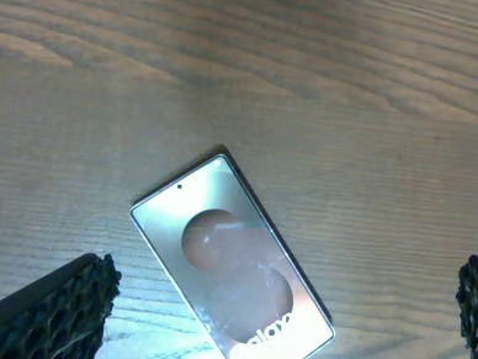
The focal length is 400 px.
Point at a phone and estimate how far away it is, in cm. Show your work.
Pixel: (202, 221)
Endpoints: (186, 300), (283, 241)
Apparent size = √((283 − 186)² + (300 − 241)²) = 114 px
Real size ≈ 8.0 cm
Depth = focal length × real size / apparent size = 400 × 8.0 / 114 = 28.1 cm
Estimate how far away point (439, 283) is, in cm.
32.9
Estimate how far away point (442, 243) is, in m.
0.332
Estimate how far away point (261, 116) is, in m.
0.306
